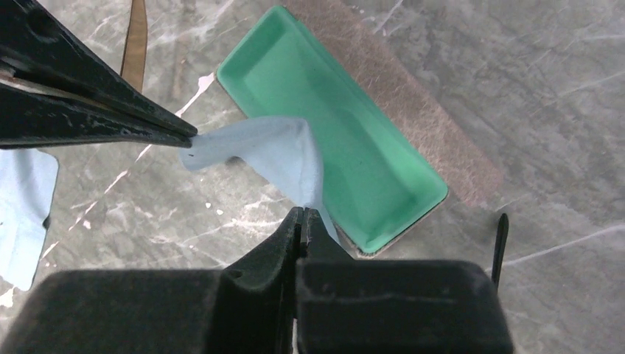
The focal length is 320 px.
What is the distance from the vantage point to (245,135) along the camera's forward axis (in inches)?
6.65

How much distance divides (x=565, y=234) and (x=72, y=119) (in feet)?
0.777

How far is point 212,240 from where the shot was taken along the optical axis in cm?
23.8

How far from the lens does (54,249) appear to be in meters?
0.282

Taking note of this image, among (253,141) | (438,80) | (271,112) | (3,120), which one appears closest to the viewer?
(3,120)

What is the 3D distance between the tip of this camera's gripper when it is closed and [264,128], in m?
0.053

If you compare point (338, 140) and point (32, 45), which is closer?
point (32, 45)

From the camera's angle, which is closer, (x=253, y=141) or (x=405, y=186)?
(x=253, y=141)

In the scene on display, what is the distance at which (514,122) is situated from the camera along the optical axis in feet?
0.598

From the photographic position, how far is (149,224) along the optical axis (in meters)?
0.254

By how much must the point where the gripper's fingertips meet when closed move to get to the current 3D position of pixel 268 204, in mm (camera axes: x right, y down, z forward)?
(-29, 2, 76)

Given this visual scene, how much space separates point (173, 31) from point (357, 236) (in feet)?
0.678

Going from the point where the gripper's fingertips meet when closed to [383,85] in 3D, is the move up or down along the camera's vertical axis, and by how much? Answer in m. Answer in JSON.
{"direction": "up", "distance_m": 0.053}

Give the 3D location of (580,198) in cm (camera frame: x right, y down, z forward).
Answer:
(14.4, 1.3, 17.4)

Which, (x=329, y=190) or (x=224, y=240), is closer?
(x=329, y=190)

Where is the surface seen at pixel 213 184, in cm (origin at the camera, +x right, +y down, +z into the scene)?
(-7.8, 0.7, 23.7)

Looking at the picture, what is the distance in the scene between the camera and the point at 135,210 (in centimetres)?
25.7

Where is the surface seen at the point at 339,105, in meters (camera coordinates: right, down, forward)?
(0.014, -0.045, 0.208)

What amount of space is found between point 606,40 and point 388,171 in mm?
134

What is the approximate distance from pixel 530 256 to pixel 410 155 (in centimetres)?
8.9

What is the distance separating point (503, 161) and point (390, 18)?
0.111 m

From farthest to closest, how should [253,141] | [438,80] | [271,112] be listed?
[271,112], [438,80], [253,141]

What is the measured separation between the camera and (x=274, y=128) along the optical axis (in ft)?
0.558

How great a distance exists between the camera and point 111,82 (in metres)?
0.115

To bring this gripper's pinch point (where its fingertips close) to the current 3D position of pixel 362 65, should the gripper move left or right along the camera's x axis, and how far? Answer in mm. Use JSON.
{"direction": "right", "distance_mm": 23}

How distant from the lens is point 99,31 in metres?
0.264

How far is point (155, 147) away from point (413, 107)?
8.30 inches
